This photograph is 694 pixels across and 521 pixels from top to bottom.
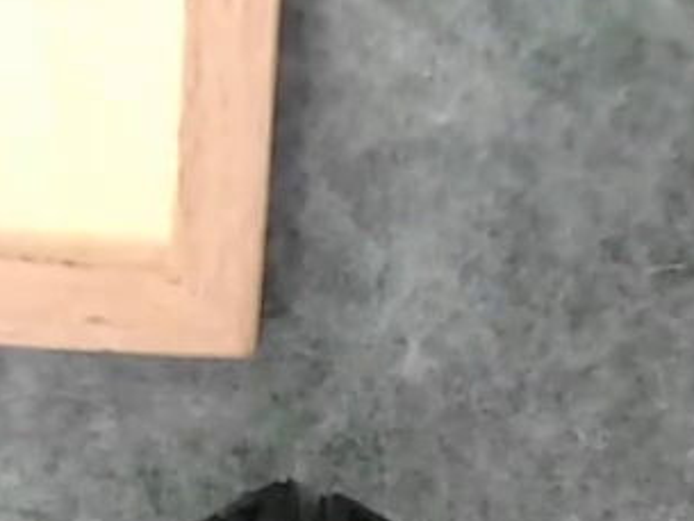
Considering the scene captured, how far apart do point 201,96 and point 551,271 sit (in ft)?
0.147

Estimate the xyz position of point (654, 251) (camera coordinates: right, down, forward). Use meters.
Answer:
(0.037, -0.001, 0.123)

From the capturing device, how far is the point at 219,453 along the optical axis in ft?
0.384

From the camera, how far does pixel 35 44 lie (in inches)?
4.40

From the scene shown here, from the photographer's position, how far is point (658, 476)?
125 mm

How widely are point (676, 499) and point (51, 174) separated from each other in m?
0.083

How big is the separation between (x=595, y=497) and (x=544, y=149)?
0.042 meters

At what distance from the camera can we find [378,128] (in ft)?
0.387

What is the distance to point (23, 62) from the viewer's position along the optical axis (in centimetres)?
11.2

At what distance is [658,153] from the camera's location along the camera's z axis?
123 millimetres

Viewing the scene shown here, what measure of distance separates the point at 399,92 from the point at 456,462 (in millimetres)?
44

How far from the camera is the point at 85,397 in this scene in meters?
0.115

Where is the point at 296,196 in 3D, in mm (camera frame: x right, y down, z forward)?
(-6, -7, 117)

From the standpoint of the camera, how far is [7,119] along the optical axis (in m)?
0.112

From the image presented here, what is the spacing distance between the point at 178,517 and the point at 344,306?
0.101 feet

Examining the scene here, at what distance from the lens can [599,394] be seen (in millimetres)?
123

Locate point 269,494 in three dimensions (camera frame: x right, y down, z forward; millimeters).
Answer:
(-9, 26, 113)

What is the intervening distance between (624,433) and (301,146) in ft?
0.170
